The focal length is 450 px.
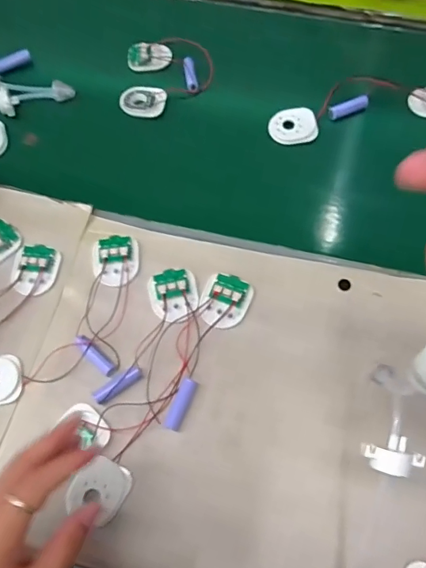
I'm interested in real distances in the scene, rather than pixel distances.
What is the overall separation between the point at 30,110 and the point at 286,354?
0.468m

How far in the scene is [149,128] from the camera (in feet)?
2.013

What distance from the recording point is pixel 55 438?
31.4cm

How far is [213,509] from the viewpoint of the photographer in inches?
14.65

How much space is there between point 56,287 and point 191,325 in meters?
0.154

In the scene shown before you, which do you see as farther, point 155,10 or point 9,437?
point 155,10

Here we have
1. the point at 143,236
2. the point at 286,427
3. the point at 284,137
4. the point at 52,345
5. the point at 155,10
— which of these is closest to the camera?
the point at 286,427

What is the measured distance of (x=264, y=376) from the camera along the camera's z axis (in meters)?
0.419

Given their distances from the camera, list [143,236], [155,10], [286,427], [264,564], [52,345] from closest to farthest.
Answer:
[264,564] < [286,427] < [52,345] < [143,236] < [155,10]

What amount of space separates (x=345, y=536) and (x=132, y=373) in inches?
9.28

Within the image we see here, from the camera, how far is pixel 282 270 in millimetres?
480

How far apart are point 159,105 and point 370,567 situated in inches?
22.60

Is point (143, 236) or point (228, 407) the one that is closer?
point (228, 407)

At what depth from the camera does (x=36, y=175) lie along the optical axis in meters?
0.613

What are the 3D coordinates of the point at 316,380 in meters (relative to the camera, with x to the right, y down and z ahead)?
(0.098, 0.095, 0.415)

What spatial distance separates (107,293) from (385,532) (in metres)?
0.339

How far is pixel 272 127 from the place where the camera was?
58.0 cm

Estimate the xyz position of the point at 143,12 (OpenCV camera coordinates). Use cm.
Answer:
(-10.2, -38.8, 69.2)

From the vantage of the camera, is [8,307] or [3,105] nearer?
[8,307]

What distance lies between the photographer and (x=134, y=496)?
1.230 ft

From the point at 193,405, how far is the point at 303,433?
0.105 metres

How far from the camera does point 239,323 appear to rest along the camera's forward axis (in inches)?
17.49

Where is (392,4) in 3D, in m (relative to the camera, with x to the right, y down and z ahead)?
(0.261, -0.400, 0.694)
